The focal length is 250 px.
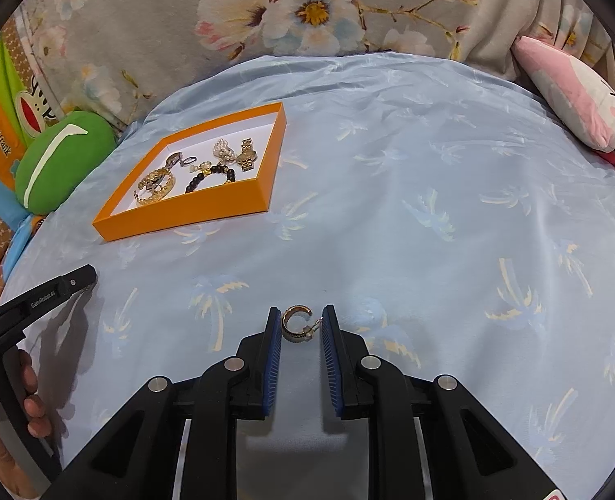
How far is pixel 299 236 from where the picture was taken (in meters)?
0.172

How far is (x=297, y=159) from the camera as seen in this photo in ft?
0.809

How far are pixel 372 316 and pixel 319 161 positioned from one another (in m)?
0.165

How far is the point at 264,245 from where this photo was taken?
174 mm

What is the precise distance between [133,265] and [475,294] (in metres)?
0.261

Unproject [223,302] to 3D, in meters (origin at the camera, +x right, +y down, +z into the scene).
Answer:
(-0.052, 0.032, 0.148)

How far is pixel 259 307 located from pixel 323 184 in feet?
0.388

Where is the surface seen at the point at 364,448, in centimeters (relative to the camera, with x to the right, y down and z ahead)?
(2.6, 8.6, 8.3)

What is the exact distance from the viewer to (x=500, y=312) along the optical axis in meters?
0.107

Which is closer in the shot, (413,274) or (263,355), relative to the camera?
(263,355)

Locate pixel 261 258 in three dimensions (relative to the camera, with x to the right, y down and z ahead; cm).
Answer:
(-3.1, 0.5, 16.6)

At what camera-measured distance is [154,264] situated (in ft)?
0.599

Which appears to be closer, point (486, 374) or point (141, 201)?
point (486, 374)

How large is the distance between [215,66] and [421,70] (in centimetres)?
45.8

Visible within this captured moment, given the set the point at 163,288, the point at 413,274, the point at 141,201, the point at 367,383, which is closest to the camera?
the point at 367,383

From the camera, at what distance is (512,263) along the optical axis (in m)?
0.122

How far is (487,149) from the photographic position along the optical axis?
21.7 cm

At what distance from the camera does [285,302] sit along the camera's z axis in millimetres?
141

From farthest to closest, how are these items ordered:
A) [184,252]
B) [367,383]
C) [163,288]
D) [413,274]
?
[184,252] > [163,288] > [413,274] > [367,383]

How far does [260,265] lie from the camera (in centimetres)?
16.2

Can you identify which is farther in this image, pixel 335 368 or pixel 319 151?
pixel 319 151

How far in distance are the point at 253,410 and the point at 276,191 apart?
181 mm

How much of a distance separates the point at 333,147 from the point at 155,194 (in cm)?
21.6
